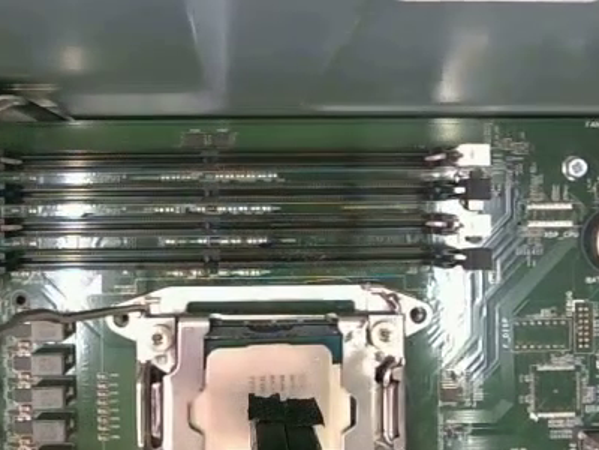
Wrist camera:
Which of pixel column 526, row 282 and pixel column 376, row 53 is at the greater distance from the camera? pixel column 526, row 282
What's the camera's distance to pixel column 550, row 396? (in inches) 8.0 inches
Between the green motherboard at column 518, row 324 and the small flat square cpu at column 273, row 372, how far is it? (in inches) 3.2 inches
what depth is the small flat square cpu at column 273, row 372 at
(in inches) 7.3 inches
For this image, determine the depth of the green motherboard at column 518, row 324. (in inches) 7.9 inches
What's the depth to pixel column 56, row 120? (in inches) 7.2 inches
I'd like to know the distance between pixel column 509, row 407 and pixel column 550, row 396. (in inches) 0.5 inches
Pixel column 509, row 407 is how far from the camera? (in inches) 8.0 inches
